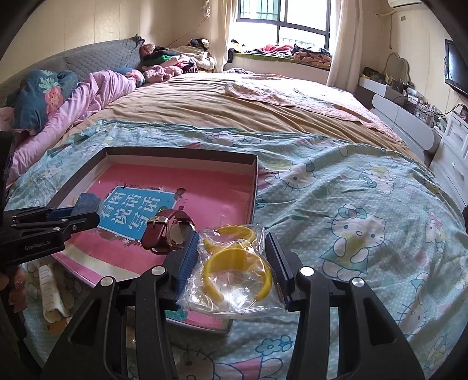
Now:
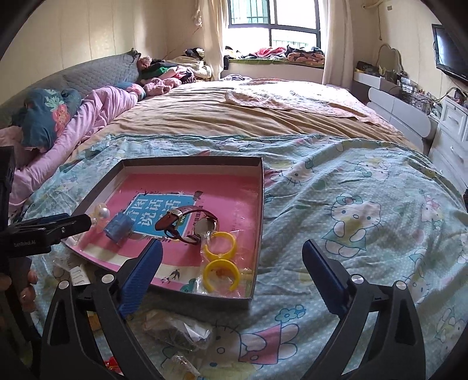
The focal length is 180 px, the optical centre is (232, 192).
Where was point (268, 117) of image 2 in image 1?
[268, 112]
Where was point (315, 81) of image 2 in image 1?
[319, 82]
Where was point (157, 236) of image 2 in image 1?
[130, 238]
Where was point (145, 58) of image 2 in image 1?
[148, 45]
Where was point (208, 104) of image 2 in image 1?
[206, 94]
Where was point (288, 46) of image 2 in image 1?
[295, 45]
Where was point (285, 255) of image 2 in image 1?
hidden
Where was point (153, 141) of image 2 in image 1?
[142, 129]
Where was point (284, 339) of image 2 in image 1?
[264, 373]
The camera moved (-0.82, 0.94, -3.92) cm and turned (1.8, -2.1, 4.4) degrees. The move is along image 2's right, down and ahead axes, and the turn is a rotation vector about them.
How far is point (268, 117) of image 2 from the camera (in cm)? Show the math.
Match in image 1: (268, 112)
Lens distortion: too large to triangulate
Depth ≈ 55.6 cm
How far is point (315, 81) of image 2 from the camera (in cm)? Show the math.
Match in image 1: (319, 82)
Lens distortion: too large to triangulate
Depth ≈ 208.1 cm
